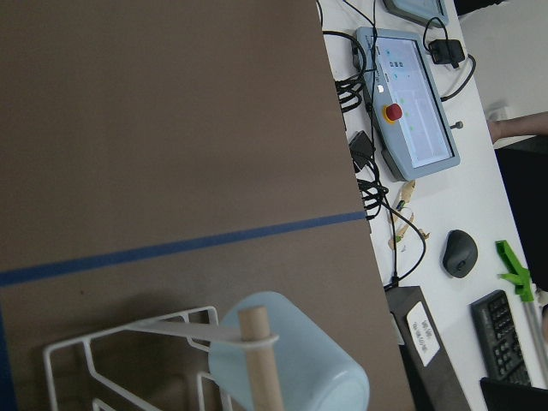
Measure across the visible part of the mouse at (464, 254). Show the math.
Real span ≈ 6.9 cm
Opposite edges: (445, 250), (477, 258)
Span in pixels = √((477 - 445)² + (258 - 250)²) = 33 px
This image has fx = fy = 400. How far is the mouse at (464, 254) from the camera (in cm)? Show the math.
Depth = focal length · real span / span in pixels = 400 · 6.9 / 33 = 83.6 cm
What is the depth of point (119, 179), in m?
0.334
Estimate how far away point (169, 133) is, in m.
0.371
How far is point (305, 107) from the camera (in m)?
0.487
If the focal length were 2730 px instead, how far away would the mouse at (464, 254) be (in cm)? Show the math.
Depth = focal length · real span / span in pixels = 2730 · 6.9 / 33 = 570.8 cm
